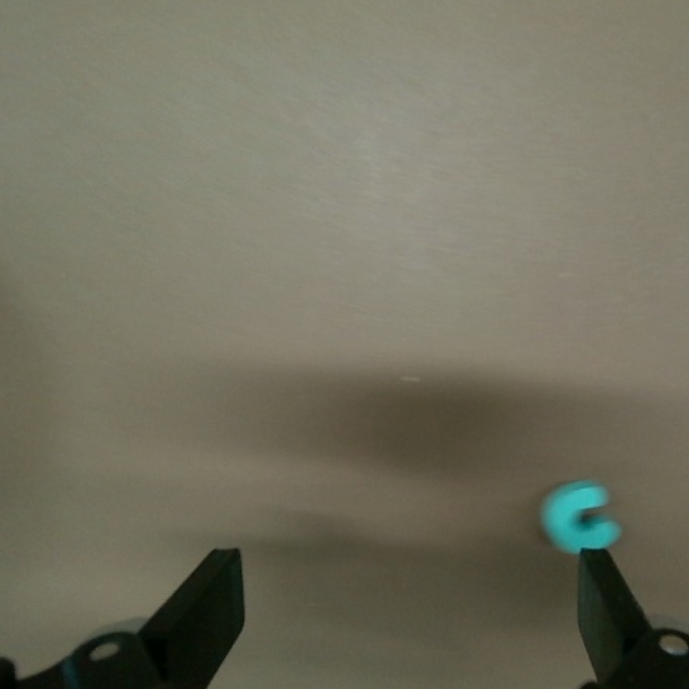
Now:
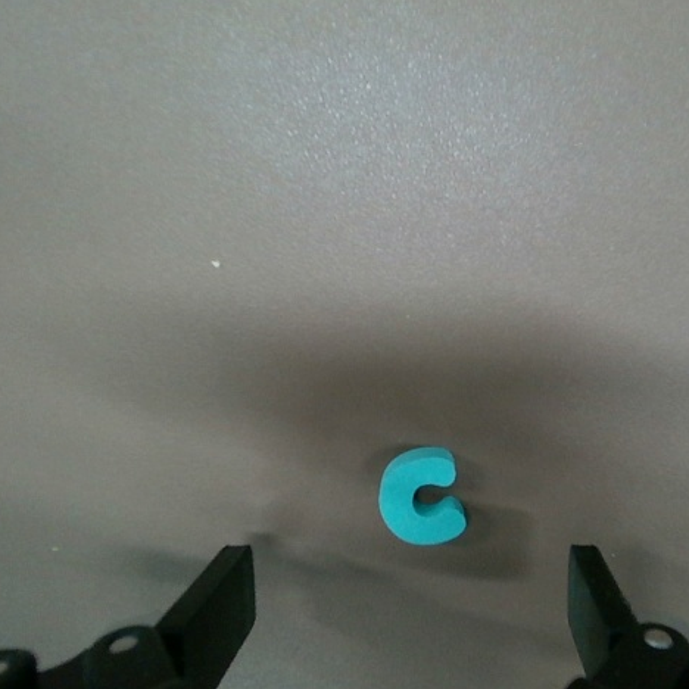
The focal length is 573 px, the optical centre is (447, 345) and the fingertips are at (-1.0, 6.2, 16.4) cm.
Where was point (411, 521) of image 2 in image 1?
[571, 534]
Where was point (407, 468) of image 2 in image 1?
[569, 497]
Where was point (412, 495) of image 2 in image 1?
[573, 515]
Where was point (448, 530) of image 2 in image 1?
[600, 541]
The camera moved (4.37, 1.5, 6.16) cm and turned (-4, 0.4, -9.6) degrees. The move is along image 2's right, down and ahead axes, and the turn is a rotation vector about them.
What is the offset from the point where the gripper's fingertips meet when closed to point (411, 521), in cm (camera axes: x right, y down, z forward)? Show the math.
Same point in image 1: (571, 534)
Lens distortion: small
Corrected for the turn = (571, 534) rotated by (4, -0.4, 9.6) degrees = (535, 508)
Parallax in x = 535 - 411 = 124 px
Pixels from centre = 535 - 447 = 88 px
Depth = (focal length × move right - pixels from centre × move ahead) / parallax = (573 × 4.37 - 88 × 6.16) / 124 = (2504.01 - 542.08) / 124 = 1961.93 / 124 = 15.8 cm
Right of the camera = (x - centre x) × depth / focal length = (411 - 447) × 15.8 / 573 = -1.0 cm
Down from the camera = (y - centre y) × depth / focal length = (521 - 345) × 15.8 / 573 = 4.9 cm
Offset = (right, down, depth) - fingertips = (-1.0, 4.9, 15.8) - (-1.0, 6.2, 16.4) = (0.0, -1.3, -0.6) cm
Between the fingers? maybe
